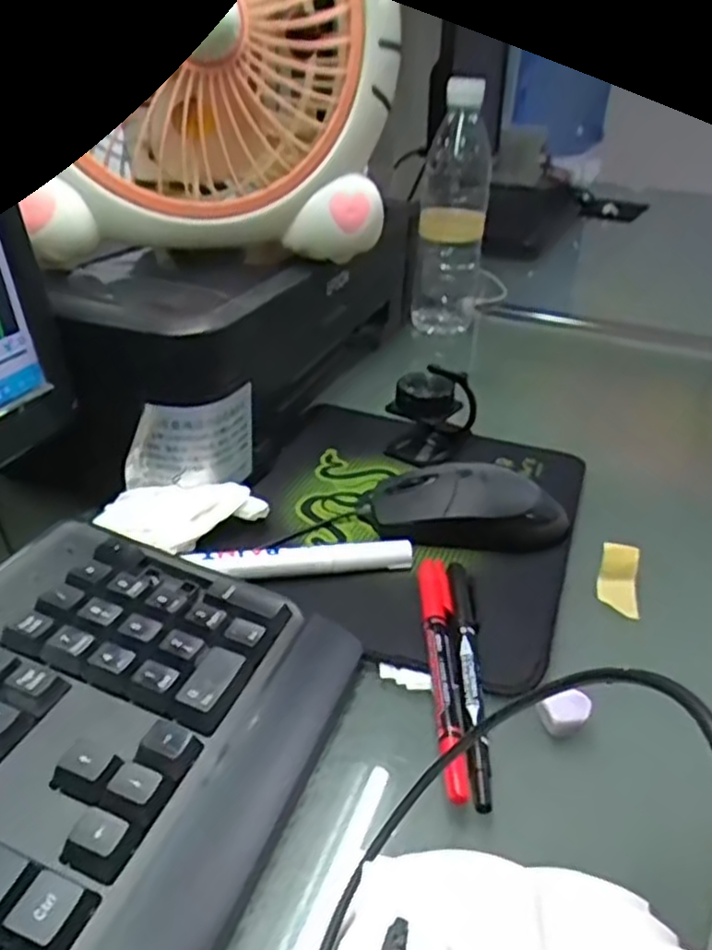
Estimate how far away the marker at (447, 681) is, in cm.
33.2
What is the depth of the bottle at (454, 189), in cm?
70.9
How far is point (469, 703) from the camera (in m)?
0.328
